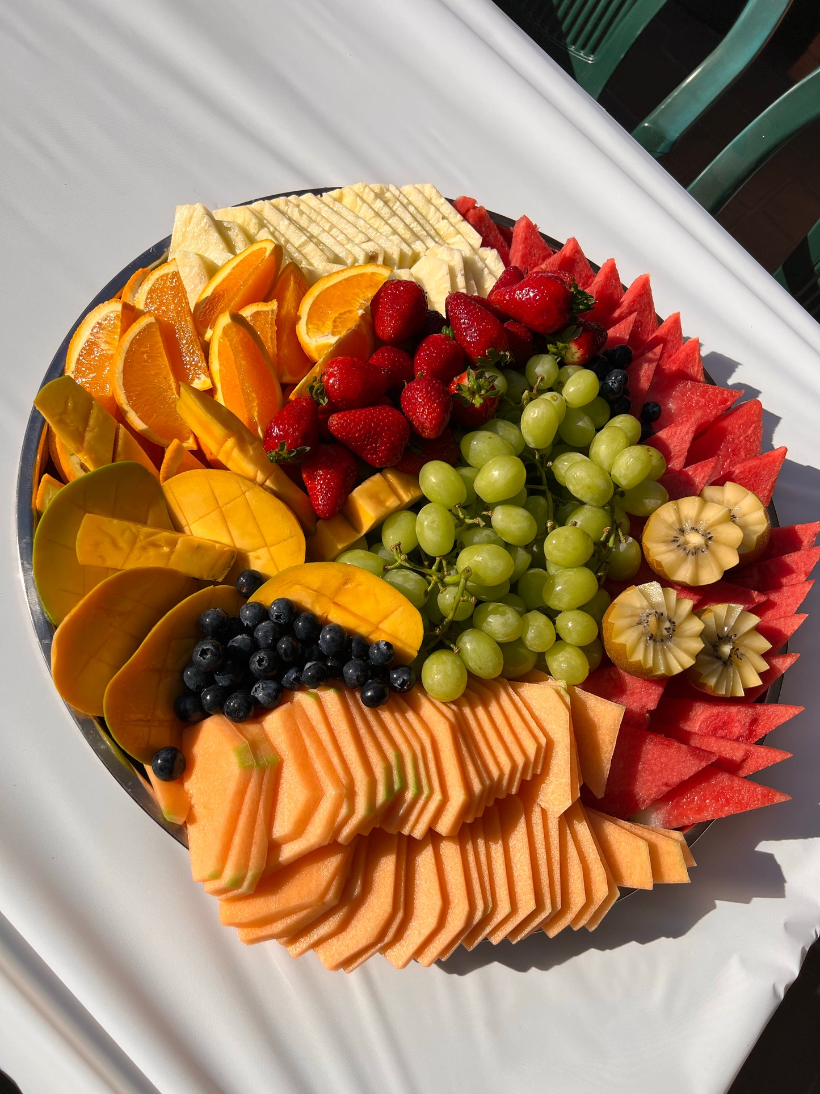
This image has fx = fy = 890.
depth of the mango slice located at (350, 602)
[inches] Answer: Somewhere near 15.9in.
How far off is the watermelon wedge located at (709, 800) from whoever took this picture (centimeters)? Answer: About 43.7cm from the camera.
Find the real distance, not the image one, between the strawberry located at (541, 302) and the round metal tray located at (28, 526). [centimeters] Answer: 27.9cm
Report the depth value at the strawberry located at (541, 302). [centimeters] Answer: I'd estimate 45.1cm.
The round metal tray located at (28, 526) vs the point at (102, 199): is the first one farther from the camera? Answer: no
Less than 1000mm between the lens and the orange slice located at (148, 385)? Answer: yes
